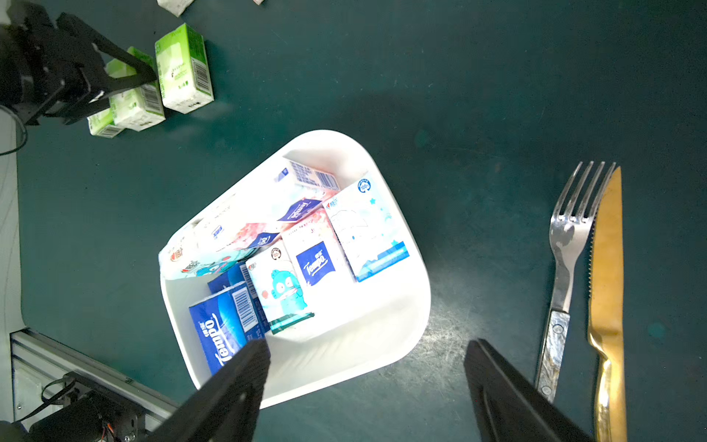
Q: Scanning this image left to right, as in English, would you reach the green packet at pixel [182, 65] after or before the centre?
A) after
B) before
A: B
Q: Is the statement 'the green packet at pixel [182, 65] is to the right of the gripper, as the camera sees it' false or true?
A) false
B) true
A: A
